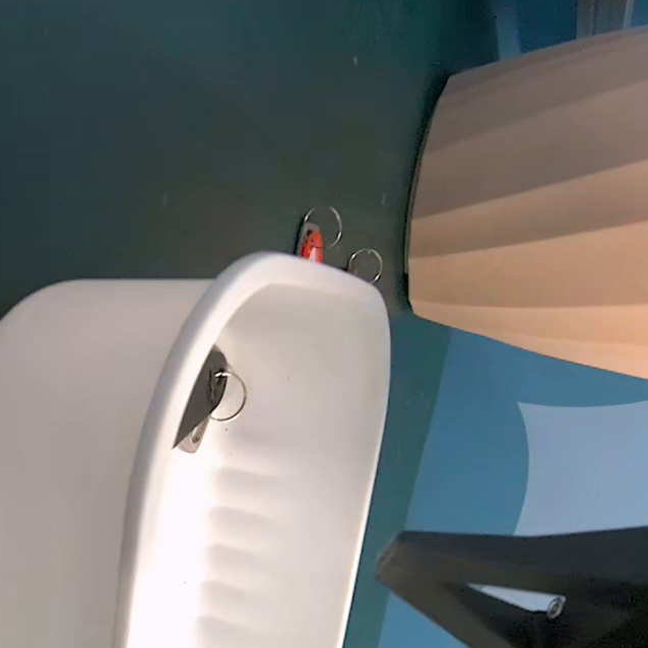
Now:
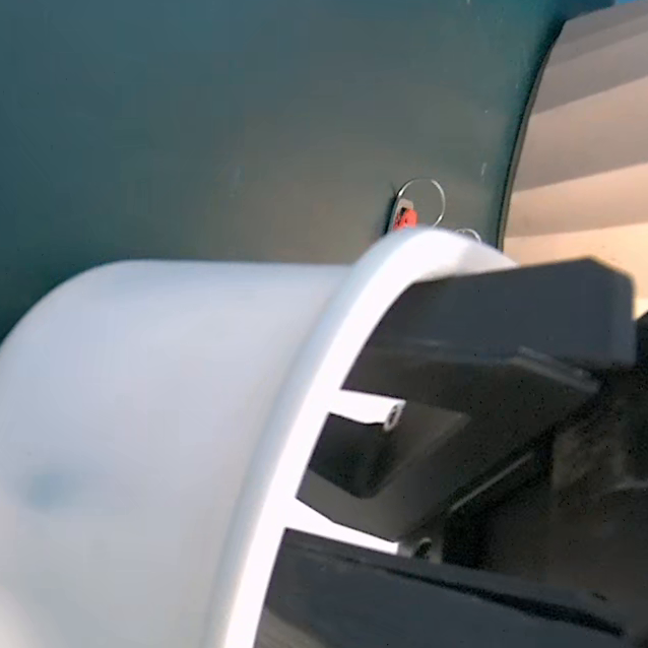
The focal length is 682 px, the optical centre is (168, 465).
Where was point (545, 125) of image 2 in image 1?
[435, 162]
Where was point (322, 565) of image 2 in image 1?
moved
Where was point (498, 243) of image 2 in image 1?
[402, 264]
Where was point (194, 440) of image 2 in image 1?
[132, 368]
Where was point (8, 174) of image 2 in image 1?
out of view
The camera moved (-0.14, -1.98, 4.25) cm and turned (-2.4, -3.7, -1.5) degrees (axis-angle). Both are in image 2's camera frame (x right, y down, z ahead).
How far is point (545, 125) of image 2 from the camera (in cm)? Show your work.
Same point in image 1: (435, 162)
Lens distortion: small, but non-square pixels can throw off triangulation
Depth by eye ≈ 34.8 cm
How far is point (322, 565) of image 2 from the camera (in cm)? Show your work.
Same point in image 1: it moved, so can't triangulate
Depth by eye ≈ 10.0 cm
